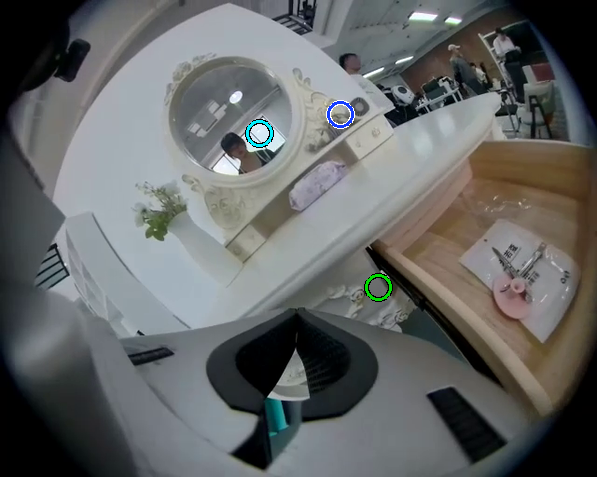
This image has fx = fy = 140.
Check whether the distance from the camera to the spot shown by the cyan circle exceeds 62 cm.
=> No
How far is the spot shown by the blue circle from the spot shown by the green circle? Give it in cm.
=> 47.3
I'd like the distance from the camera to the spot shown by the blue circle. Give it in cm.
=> 33.5
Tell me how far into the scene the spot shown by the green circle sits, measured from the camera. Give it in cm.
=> 17.7
